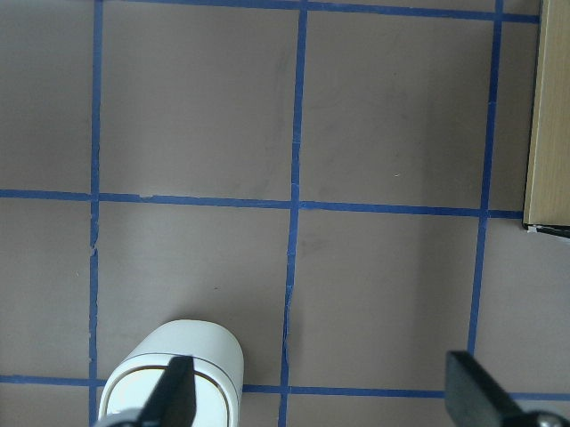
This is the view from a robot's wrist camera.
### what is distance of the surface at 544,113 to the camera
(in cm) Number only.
48.7

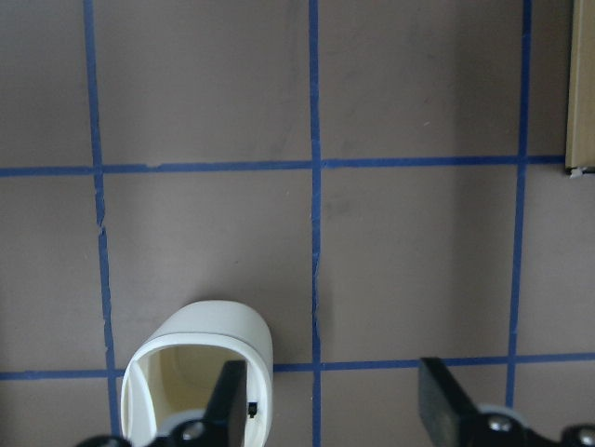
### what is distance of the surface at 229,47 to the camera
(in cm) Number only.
46.5

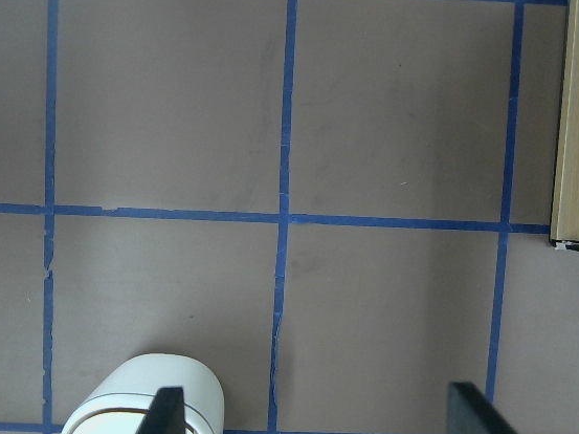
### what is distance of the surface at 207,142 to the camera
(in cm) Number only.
49.9

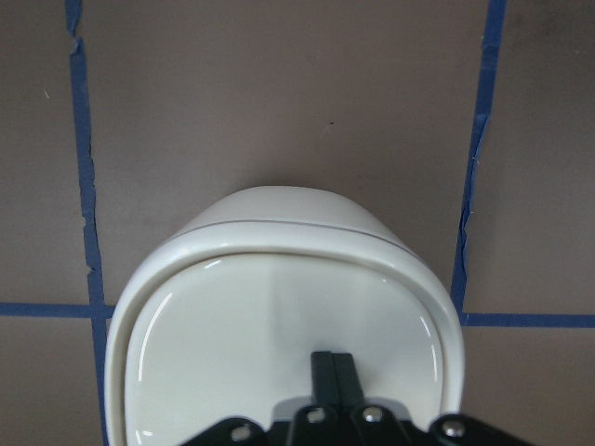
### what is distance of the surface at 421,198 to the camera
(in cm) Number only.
27.6

